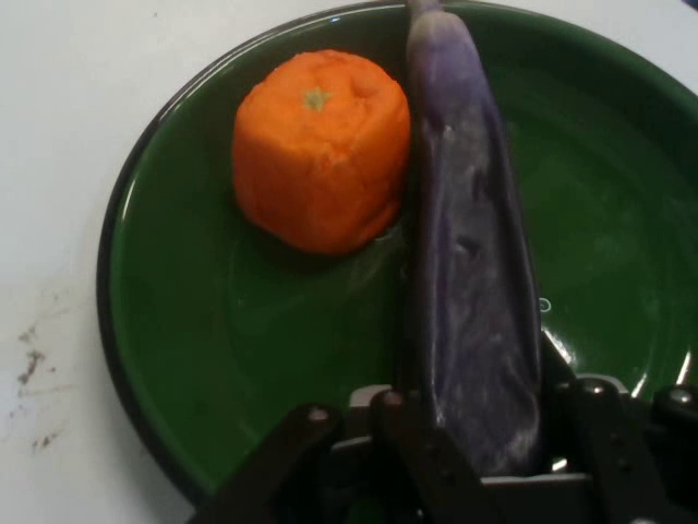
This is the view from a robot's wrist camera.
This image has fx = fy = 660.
Prompt: Which one is more in the foreground, the orange seen at (320, 146) or pixel (638, 147)?
Response: The orange seen at (320, 146)

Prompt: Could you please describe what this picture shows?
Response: A dark gripper is positioned at one end of a long purple eggplant, which lies beside a wrinkled orange fruit on a dark-rimmed green plate set upon a white surface.

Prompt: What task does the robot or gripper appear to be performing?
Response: Grasping or placing an eggplant

Prompt: Where along the depth axis is the green plate seen at (218, 326), counting from the camera, in cm?
Response: 22.7 centimeters

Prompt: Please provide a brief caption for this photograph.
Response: Eggplant and orange fruit on a green plate

